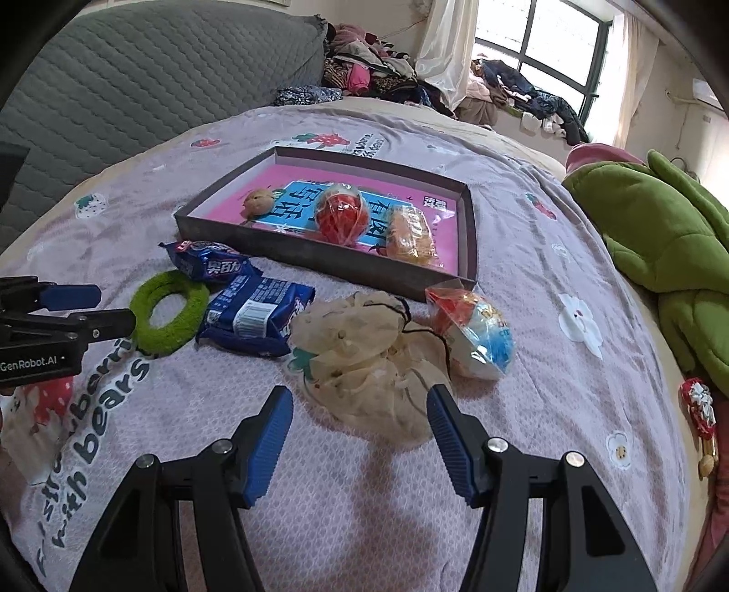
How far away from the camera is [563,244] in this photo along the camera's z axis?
1.150 feet

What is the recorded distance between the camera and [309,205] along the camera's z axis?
305 mm

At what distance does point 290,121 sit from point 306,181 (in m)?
0.403

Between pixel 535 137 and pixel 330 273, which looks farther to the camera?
pixel 535 137

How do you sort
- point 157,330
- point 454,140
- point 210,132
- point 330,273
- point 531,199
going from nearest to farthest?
point 157,330
point 330,273
point 531,199
point 210,132
point 454,140

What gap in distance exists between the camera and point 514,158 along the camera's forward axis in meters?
0.660

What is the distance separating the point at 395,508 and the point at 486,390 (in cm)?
10.1

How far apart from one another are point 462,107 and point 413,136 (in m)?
1.970

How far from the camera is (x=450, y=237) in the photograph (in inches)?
11.60

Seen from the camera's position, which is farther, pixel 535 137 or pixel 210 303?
pixel 535 137

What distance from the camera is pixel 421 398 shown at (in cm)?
13.5

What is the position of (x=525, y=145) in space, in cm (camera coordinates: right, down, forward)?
(154.7, -163.9, 193.3)

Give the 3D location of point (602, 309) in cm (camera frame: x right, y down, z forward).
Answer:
(31.0, -1.1, 26.3)

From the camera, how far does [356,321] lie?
13.7 centimetres

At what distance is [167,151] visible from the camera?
430 mm

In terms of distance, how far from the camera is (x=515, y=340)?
8.37 inches

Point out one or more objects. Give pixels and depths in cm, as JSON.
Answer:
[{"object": "wrapped egg toy", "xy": [474, 337], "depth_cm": 16.1}, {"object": "cream scrunchie", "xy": [364, 359], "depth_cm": 12.5}]

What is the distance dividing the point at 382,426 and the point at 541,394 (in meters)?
0.134
